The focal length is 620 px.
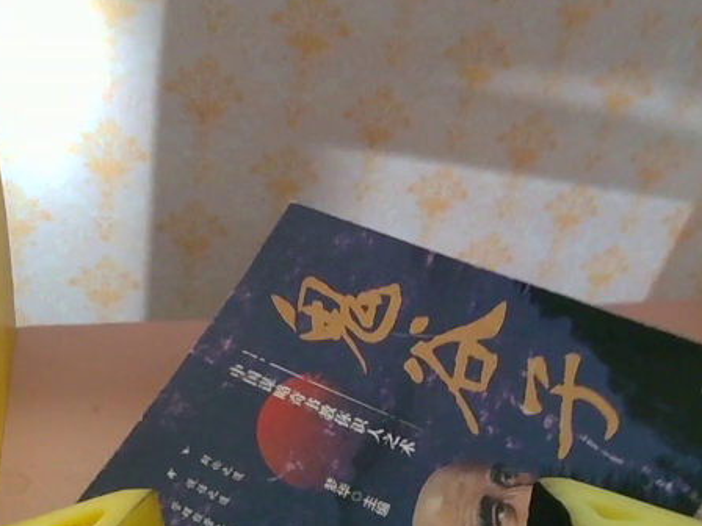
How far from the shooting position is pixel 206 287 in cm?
57.0

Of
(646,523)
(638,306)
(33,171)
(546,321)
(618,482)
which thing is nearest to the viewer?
(646,523)

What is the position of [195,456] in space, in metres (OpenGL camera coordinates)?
(-0.052, -0.065, -0.204)

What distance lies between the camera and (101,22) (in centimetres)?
44.2

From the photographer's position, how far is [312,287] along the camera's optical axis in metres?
0.234

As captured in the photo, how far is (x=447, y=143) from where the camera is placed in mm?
545

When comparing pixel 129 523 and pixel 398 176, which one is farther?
pixel 398 176

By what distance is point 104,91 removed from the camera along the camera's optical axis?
46.5cm

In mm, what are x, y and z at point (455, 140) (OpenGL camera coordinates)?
(91, 107, -545)

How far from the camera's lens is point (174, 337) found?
1.005 feet

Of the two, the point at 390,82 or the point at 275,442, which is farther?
the point at 390,82

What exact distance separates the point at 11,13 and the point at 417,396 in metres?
0.402

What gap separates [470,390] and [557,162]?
419 millimetres

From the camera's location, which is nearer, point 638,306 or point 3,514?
point 3,514

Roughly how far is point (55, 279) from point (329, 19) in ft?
1.048

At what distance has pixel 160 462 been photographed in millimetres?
203

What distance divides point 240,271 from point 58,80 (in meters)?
0.215

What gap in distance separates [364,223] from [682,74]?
0.315 meters

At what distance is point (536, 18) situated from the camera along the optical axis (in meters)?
0.505

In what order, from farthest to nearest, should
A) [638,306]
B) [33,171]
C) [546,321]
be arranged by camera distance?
[33,171] → [638,306] → [546,321]

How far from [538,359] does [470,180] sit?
373 millimetres

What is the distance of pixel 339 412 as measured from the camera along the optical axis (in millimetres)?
210

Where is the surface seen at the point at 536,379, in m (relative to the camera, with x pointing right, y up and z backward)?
(0.064, -0.041, -0.213)
